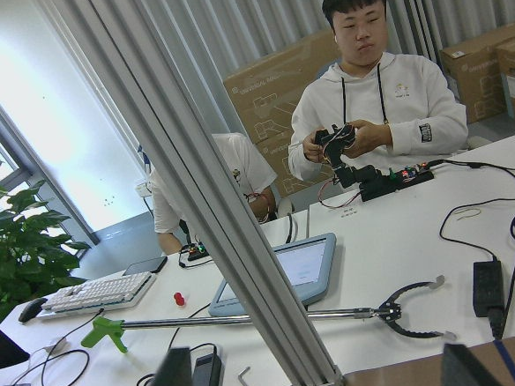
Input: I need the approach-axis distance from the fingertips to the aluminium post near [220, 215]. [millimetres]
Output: 278 mm
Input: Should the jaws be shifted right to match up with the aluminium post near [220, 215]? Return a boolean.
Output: False
